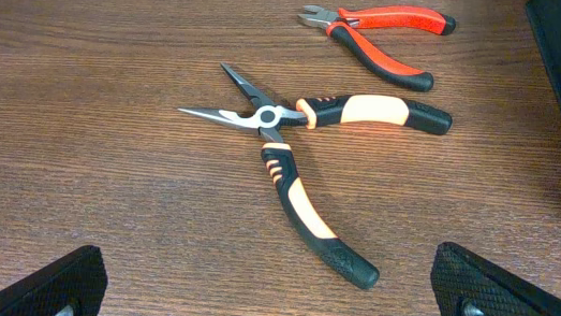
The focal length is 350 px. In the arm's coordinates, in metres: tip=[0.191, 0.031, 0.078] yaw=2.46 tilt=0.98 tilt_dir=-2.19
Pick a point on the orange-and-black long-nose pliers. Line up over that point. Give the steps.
Orange-and-black long-nose pliers: pixel (326, 111)
Going straight down, the gripper lands at: (282, 299)
Gap right in the image ≈ 0.028 m
Gap up in the image ≈ 0.102 m
Image right, in the arm's axes = (cos(yaw), sin(yaw)) = (cos(2.46), sin(2.46)) = (-0.777, 0.630)
Image up, in the arm's axes = (-sin(yaw), cos(yaw)) = (-0.630, -0.777)
Move = gap right * image right + gap up * image up = 0.028 * (-0.777, 0.630) + 0.102 * (-0.630, -0.777) = (-0.086, -0.062) m
New position = tip + move = (0.191, 0.031) + (-0.086, -0.062) = (0.105, -0.031) m
Length of the move = sqrt((-0.086)^2 + (-0.062)^2) = 0.106 m
Lined up before moving (within 0.02 m)? 0.106 >= 0.02, so no
